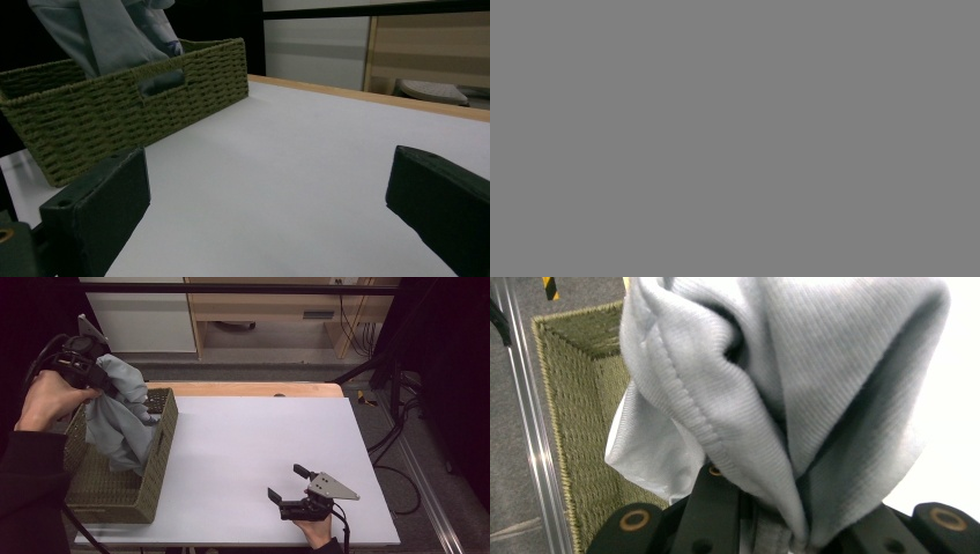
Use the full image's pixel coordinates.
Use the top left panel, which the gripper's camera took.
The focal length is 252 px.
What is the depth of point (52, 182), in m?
0.32
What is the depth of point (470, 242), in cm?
6.6
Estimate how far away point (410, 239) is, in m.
0.21
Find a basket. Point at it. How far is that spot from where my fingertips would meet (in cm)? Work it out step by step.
Where the fingertips would meet: at (264, 152), depth ≈ 11.2 cm
Basket: at (133, 104), depth ≈ 36.7 cm
Ahead = object depth − fingertip depth = 36.7 − 11.2 = 25.5 cm
Right of the fingertips ≈ -17.1 cm
Down from the fingertips ≈ -5.6 cm
Distance = √(ahead² + right² + down²) = √(25.5² + (-17.1)² + (-5.6)²) = 31.2 cm
